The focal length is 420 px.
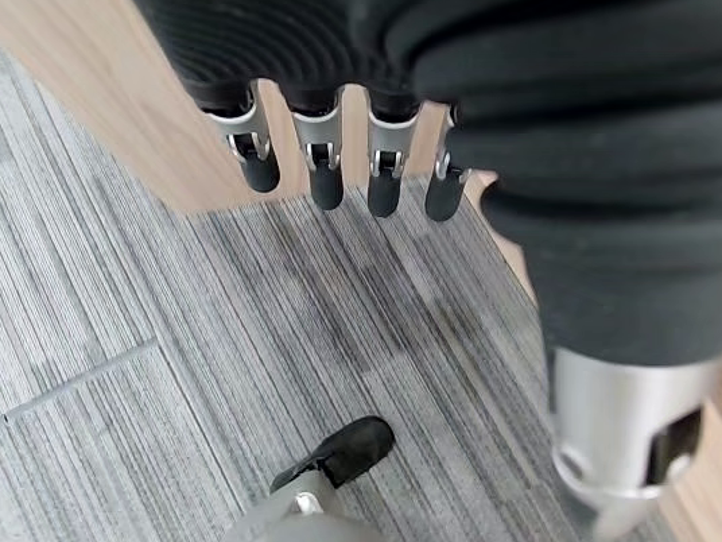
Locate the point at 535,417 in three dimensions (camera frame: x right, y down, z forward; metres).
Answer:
(0.258, 0.216, 0.612)

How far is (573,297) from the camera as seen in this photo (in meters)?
0.061

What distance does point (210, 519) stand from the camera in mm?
562

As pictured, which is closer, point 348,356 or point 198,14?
point 198,14

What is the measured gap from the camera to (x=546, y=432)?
60.8cm

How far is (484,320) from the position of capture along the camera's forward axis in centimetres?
64.3

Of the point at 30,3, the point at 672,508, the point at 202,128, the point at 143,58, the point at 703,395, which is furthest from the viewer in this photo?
the point at 672,508

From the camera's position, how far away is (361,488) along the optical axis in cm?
57.9

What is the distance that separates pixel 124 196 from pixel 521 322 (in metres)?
0.648

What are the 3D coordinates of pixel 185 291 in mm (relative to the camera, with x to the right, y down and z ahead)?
(-267, 32, 637)

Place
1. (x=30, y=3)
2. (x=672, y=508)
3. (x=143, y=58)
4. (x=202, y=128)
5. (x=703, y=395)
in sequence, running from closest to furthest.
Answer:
1. (x=703, y=395)
2. (x=30, y=3)
3. (x=143, y=58)
4. (x=202, y=128)
5. (x=672, y=508)

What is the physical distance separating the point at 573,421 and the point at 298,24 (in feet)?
0.256

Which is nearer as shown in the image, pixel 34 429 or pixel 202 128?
pixel 202 128

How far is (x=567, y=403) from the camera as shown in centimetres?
6.9

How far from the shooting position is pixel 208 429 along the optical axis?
590 mm

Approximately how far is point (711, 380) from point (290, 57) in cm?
8.4

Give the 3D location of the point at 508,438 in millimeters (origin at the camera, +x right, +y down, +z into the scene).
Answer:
(216, 246, 603)

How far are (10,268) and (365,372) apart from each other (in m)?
0.561

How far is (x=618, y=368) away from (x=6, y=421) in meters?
0.781

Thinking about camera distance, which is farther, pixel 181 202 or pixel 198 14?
pixel 181 202

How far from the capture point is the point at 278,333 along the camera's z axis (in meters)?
0.626

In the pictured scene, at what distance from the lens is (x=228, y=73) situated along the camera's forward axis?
8.6cm

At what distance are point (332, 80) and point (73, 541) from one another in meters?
0.732
